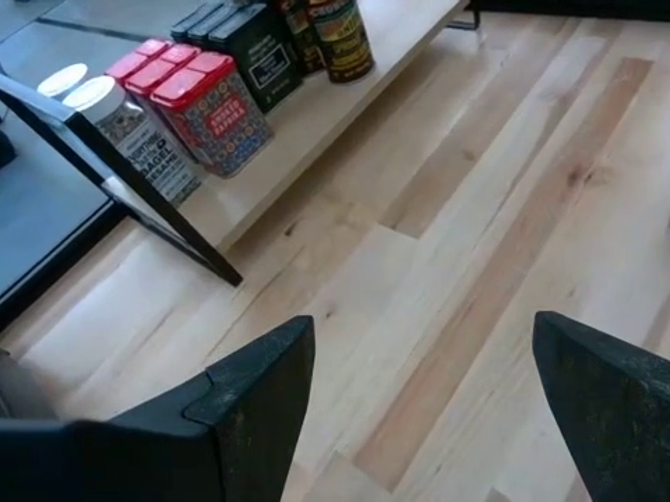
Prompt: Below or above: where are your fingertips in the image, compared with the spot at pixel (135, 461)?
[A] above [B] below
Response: A

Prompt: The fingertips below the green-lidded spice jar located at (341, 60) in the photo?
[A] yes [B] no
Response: A

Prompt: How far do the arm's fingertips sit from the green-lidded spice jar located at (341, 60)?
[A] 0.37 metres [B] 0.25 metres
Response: A

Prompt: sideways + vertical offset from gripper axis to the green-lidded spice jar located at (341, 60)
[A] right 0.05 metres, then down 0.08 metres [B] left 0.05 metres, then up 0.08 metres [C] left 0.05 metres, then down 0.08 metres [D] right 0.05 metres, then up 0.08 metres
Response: B

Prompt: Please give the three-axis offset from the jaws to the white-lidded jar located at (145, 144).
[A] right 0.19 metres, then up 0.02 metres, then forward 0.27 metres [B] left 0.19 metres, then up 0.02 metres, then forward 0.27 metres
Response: B

